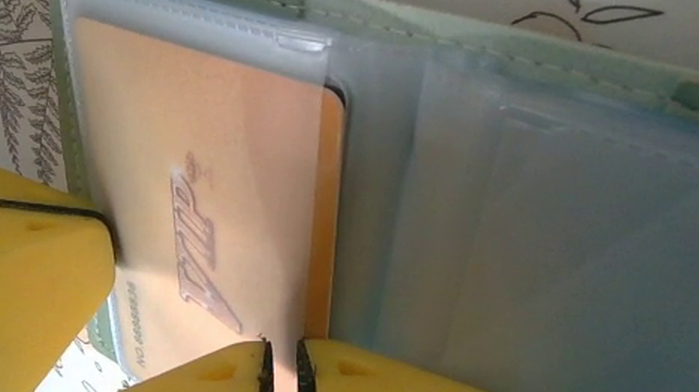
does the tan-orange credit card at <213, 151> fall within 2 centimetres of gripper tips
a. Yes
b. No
b.
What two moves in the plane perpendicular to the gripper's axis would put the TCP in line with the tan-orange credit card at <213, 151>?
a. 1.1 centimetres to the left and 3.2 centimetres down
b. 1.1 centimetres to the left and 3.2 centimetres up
b.
